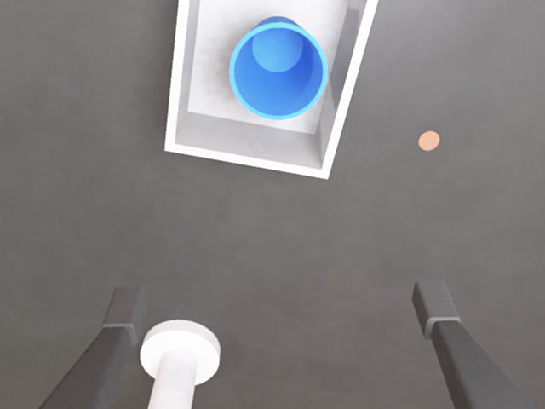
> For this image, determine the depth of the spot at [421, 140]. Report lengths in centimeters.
46.4
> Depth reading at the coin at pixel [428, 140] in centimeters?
46.4
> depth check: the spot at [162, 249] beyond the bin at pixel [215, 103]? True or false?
true
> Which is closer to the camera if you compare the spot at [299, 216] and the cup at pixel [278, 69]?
cup at pixel [278, 69]
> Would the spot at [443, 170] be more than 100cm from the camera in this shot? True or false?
false
